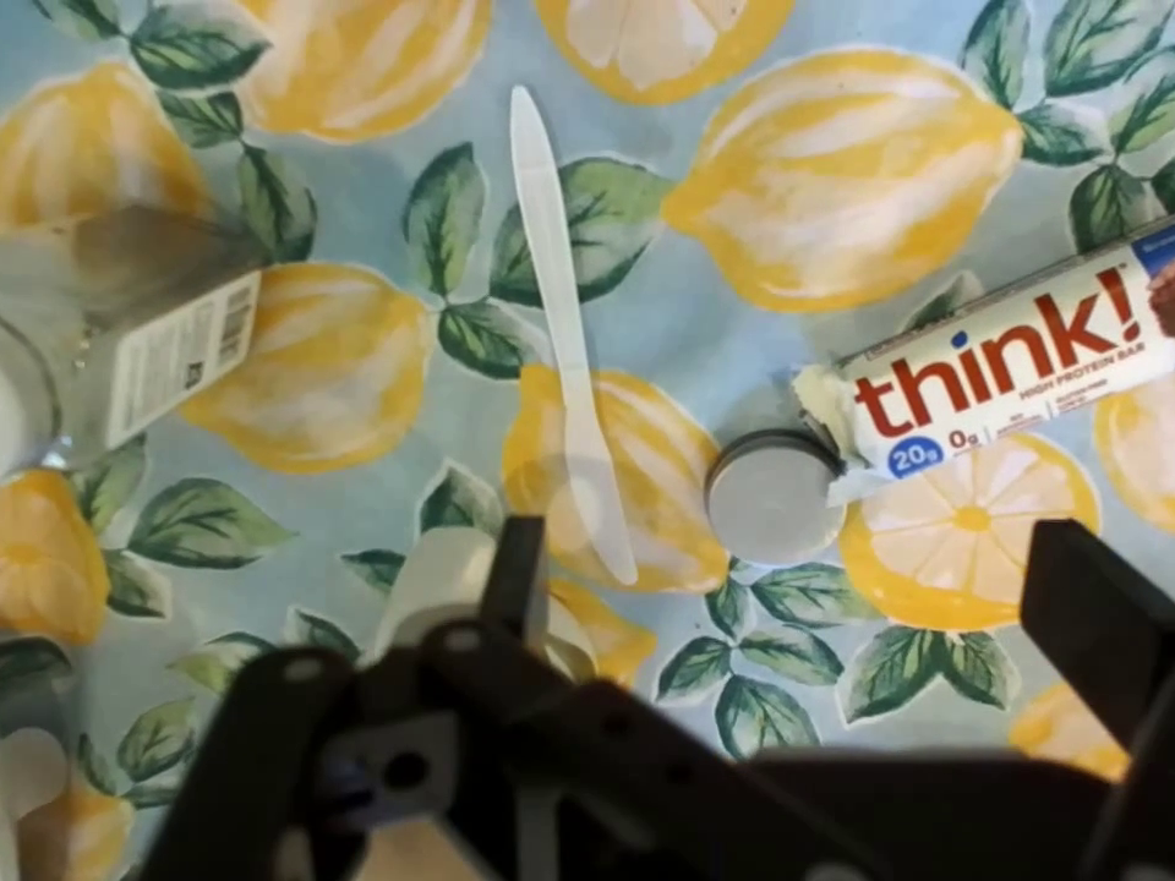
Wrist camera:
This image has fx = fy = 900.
**To put the lid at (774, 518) dead centre, is aiming the camera a bit more to the right the correct fix?**
yes

**Assuming x increases rightward, does the lid have a larger x-coordinate than the image's centre pixel?**
yes

